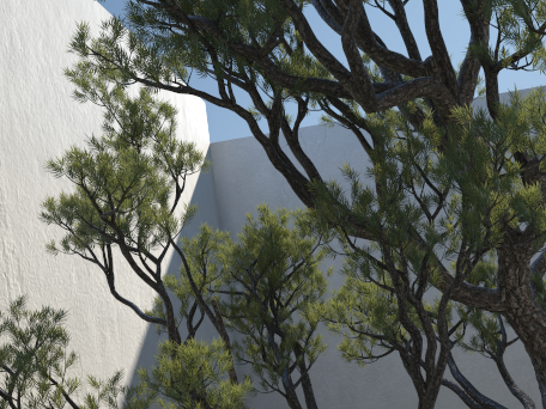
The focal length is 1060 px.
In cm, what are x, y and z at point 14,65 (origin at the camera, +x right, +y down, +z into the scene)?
(-91, -48, 398)

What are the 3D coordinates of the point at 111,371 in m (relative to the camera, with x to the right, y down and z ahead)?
(-0.65, 0.67, 4.30)

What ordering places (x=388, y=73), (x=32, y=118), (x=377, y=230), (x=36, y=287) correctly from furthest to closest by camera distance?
(x=32, y=118) → (x=36, y=287) → (x=388, y=73) → (x=377, y=230)

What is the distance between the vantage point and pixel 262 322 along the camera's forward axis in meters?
3.67

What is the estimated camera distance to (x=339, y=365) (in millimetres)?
6052

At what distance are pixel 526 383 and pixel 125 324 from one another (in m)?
2.45

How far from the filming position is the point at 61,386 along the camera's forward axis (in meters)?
2.66

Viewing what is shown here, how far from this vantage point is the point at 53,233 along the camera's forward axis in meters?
4.01

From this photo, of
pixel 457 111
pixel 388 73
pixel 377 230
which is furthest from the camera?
pixel 388 73

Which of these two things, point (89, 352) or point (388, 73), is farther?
point (89, 352)

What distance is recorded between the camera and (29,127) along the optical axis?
3991 millimetres

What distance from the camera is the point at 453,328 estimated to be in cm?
379

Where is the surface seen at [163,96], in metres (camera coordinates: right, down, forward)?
(-0.56, -0.55, 5.70)

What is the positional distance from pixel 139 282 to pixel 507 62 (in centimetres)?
257

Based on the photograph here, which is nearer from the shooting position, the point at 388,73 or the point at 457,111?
the point at 457,111

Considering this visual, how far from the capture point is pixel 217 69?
2.62 meters

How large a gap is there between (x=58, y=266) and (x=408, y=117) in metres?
1.52

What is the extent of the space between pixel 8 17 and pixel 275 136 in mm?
1624

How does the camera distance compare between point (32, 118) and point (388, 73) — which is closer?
point (388, 73)

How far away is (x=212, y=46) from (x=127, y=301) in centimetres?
105

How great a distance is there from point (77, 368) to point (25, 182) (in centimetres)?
70

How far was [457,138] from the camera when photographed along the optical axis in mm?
2805

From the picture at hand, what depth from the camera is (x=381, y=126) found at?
2745mm
